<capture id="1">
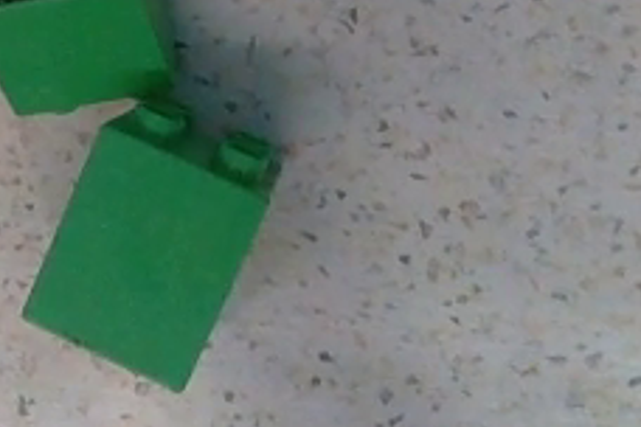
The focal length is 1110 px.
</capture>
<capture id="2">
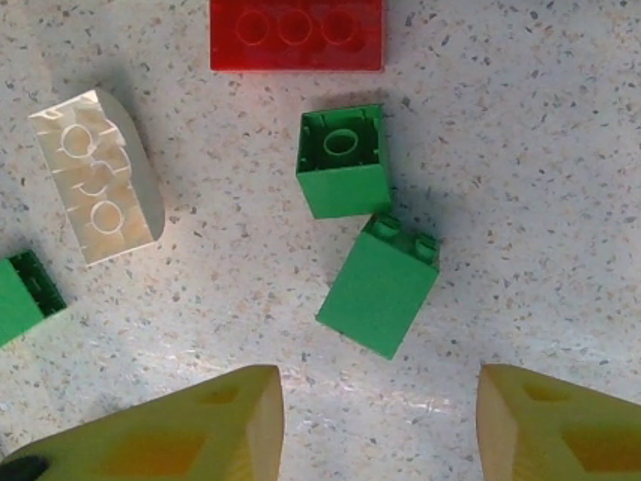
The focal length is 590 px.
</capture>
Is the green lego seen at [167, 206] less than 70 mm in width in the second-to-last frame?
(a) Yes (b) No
a
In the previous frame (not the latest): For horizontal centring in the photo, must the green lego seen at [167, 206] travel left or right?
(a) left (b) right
b
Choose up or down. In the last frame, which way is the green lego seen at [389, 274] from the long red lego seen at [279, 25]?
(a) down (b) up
a
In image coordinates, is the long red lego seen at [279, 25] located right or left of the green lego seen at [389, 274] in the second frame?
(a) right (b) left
b
